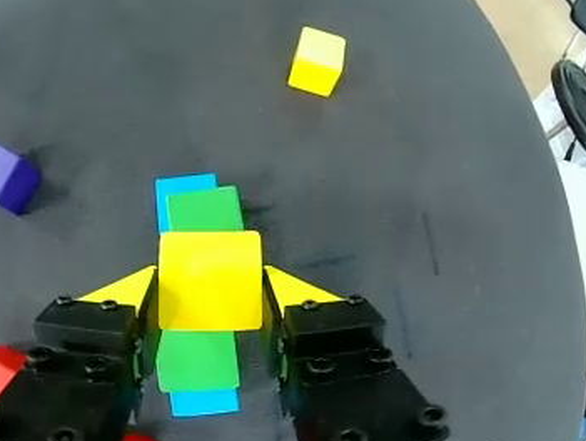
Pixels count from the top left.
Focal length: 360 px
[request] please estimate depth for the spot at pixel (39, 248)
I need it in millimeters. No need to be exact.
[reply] ~167 millimetres.
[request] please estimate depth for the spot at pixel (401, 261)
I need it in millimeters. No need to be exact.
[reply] ~213 millimetres.
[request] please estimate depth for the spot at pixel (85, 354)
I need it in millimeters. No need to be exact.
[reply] ~68 millimetres.
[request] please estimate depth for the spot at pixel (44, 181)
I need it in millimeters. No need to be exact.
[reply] ~175 millimetres.
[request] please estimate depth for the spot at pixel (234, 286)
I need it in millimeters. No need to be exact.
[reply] ~110 millimetres.
